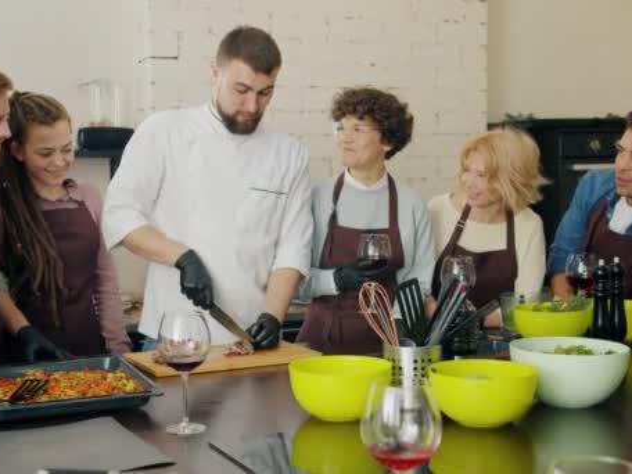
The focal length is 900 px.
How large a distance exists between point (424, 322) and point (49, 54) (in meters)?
3.14

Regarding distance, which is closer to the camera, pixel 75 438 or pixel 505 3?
pixel 75 438

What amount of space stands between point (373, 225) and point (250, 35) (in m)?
0.80

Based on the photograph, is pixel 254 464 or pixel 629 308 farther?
pixel 629 308

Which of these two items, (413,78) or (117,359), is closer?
(117,359)

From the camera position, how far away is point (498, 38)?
573cm

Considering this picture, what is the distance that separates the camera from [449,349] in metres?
2.23

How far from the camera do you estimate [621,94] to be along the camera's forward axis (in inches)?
241

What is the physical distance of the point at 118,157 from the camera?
4452 millimetres

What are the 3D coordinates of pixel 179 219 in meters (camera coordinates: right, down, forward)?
(-0.43, -0.06, 2.85)

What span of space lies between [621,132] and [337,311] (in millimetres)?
2919

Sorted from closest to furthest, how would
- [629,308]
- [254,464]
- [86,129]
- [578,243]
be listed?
[254,464] < [629,308] < [578,243] < [86,129]

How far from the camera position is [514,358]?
1.87 metres

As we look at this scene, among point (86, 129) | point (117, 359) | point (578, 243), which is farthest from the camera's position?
point (86, 129)

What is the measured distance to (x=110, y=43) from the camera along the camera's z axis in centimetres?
460

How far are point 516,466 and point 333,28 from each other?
3.77 m

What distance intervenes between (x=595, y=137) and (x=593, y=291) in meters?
2.98

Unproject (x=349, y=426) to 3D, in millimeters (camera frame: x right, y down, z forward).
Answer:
(64, 356, 1695)

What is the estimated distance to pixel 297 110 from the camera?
15.9 ft

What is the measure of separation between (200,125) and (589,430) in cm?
167

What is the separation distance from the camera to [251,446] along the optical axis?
5.11 ft

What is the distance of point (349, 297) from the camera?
295 cm

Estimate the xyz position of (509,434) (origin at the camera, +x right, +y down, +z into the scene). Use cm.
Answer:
(35, 36, 164)
